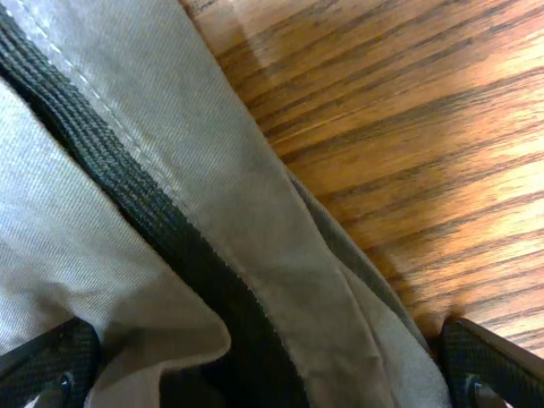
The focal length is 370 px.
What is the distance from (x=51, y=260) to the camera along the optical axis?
8.2 centimetres

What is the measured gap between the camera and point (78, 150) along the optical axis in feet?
0.25

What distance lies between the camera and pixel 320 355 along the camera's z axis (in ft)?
0.29

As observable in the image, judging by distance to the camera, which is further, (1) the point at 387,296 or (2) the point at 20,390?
(1) the point at 387,296

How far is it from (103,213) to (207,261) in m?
0.03

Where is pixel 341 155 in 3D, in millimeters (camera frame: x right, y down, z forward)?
(15, -10, 78)

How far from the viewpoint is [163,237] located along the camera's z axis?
0.266 feet

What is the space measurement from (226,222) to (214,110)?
2.4 cm

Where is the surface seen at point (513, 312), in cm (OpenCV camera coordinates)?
(6.2, 2.8, 9.4)

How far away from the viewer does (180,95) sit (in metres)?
0.07

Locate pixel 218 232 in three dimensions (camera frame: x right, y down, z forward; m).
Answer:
(-0.012, 0.006, 0.080)

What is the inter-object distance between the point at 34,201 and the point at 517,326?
12.0 centimetres

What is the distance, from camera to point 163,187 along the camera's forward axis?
0.250 feet

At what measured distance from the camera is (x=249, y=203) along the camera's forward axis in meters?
0.08

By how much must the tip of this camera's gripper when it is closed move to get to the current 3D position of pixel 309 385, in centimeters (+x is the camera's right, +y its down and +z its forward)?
(1.1, 1.1, -0.3)

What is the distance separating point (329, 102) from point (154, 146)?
36 millimetres

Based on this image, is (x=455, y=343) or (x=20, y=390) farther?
(x=455, y=343)

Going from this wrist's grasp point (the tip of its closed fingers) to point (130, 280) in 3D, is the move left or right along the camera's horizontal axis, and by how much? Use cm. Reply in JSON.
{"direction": "left", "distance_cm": 3.1}

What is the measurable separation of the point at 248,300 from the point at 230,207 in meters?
0.02

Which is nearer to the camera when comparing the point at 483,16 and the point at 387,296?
the point at 483,16

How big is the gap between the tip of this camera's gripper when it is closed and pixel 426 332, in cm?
4.2

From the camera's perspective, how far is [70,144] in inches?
2.94

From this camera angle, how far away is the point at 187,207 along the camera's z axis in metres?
0.08
